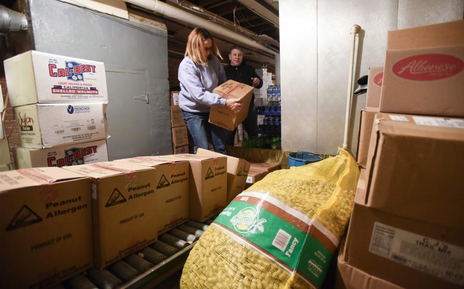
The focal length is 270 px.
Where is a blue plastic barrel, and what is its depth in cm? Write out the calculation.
Position in the image: (302, 158)
Edge pixels: (288, 160), (322, 157)
Apparent span = √((322 - 288)² + (160 - 157)²) = 34 px
True span ≈ 36.3 cm
Depth = focal length × true span / apparent span = 270 × 36.3 / 34 = 288.3 cm
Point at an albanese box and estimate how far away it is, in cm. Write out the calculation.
Position in the image: (374, 87)
Edge pixels: (372, 107), (376, 67)
Apparent span = √((376 - 372)² + (107 - 67)²) = 40 px
True span ≈ 28.6 cm
Depth = focal length × true span / apparent span = 270 × 28.6 / 40 = 193.1 cm
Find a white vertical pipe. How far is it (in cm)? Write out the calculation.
Position in the image: (350, 84)
Edge pixels: (344, 149), (355, 24)
Apparent span = √((355 - 344)² + (149 - 24)²) = 125 px
True span ≈ 121.3 cm
Depth = focal length × true span / apparent span = 270 × 121.3 / 125 = 262.0 cm
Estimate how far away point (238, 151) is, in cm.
379.5
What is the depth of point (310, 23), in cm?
280.6
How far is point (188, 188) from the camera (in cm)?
182.5
